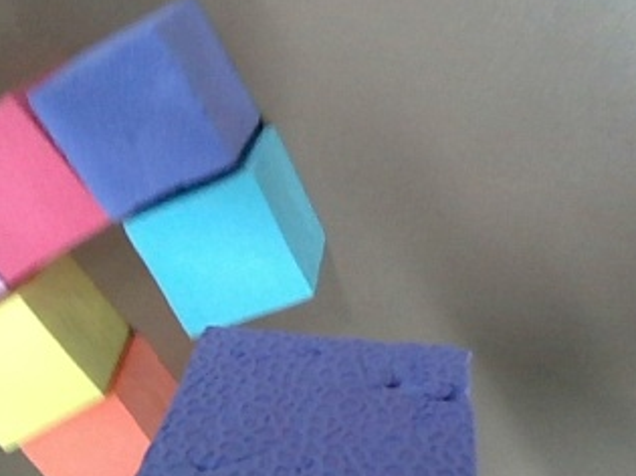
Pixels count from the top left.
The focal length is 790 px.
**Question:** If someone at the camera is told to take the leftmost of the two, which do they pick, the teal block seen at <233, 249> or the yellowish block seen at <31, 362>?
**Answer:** the yellowish block

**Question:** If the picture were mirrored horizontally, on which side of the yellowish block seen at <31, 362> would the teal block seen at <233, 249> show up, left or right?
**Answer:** left

